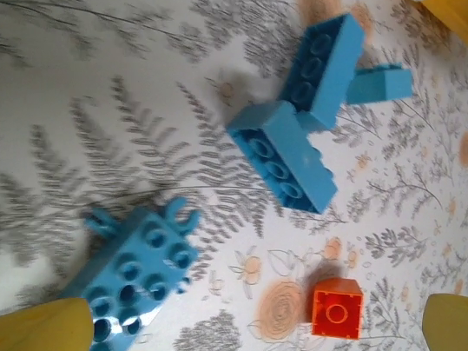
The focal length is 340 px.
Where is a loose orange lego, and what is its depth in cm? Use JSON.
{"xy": [335, 308], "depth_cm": 22.4}
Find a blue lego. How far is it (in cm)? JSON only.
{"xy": [135, 281], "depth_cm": 13.6}
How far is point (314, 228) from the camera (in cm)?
23.0
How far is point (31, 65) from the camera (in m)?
0.125
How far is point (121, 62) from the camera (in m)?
0.144
